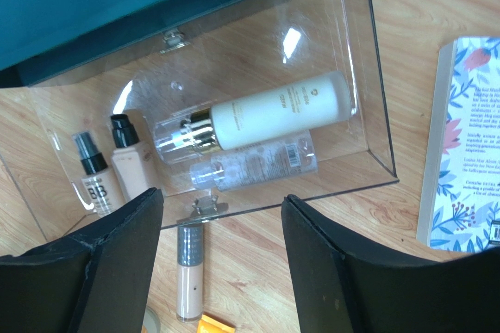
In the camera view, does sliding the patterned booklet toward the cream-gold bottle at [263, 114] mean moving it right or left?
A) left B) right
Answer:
A)
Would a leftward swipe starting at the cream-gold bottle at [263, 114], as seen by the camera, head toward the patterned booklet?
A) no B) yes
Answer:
A)
